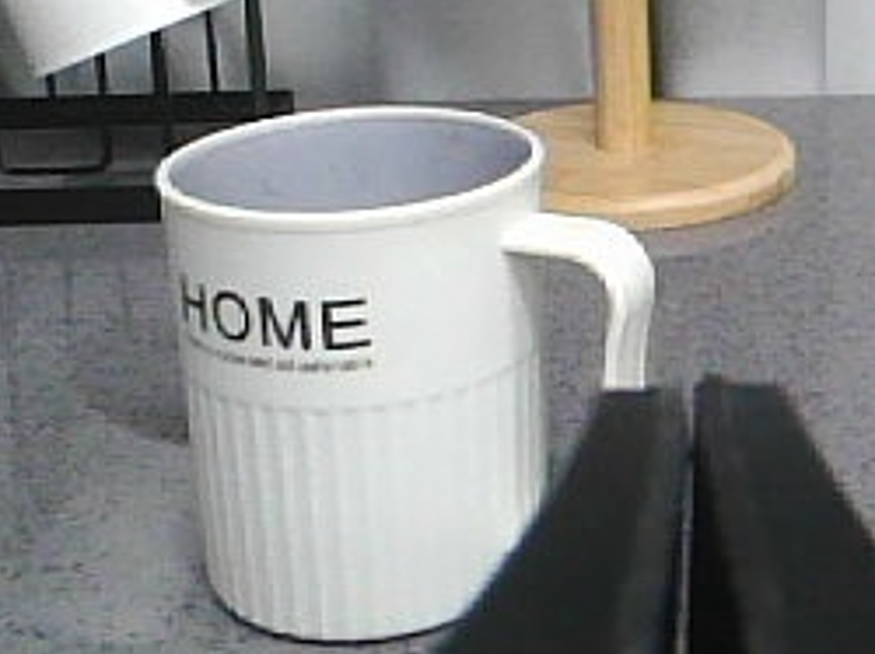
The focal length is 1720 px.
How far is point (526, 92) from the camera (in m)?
0.805
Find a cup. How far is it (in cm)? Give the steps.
Location: (355, 243)
Opposite edges: (187, 394), (646, 338)
Apparent size = sqrt((646 - 187)^2 + (394 - 338)^2) = 462 px
Actual size: about 9.8 cm
Depth = focal length * actual size / apparent size = 1720 * 9.8 / 462 = 36.5 cm
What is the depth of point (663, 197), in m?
0.623
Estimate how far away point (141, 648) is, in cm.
36.6
